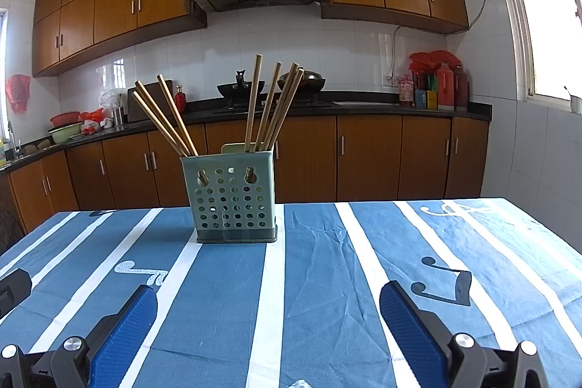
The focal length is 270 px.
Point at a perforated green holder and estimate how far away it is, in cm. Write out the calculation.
Location: (231, 209)
Opposite edges: (226, 144), (231, 242)
Apparent size = √((231 − 226)² + (242 − 144)²) = 98 px
Real size ≈ 15.8 cm
Distance from the camera = focal length × real size ÷ apparent size = 270 × 15.8 ÷ 98 = 43.5 cm
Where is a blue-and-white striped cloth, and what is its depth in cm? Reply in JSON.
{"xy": [268, 374], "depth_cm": 20.6}
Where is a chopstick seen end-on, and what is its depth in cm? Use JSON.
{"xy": [143, 103], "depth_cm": 30.5}
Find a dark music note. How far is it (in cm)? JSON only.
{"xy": [463, 282], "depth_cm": 27.9}
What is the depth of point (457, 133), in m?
1.406
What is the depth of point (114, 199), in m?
1.700
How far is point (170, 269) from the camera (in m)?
0.363
